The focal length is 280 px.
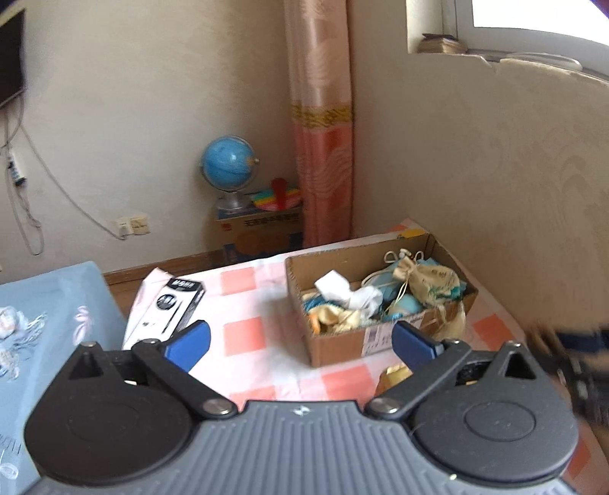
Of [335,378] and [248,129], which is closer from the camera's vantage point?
[335,378]

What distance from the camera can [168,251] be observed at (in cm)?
128.2

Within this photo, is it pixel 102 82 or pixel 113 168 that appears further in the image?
pixel 113 168

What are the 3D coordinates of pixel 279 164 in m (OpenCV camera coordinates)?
(-0.098, -0.403, 1.198)

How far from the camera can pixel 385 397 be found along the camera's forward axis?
6.4 cm

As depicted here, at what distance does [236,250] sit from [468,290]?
3.010 feet

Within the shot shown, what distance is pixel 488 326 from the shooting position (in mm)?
336

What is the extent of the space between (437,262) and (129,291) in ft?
4.55

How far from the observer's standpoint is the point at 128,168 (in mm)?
1017

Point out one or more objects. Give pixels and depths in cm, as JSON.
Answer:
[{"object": "drawstring pouch", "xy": [434, 282], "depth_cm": 32.8}]

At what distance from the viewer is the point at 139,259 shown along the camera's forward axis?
1.26m

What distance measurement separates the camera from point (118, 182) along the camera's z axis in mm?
1036

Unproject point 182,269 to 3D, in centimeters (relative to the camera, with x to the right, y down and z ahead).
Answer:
(-59.0, 6.3, 132.7)

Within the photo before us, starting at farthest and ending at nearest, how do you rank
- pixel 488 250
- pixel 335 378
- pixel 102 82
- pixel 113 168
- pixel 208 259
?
pixel 208 259 > pixel 113 168 > pixel 102 82 > pixel 488 250 > pixel 335 378

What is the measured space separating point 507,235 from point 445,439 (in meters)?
0.41

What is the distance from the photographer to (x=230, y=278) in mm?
459

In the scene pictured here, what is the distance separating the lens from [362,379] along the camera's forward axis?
301 mm

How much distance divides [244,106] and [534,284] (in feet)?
3.68
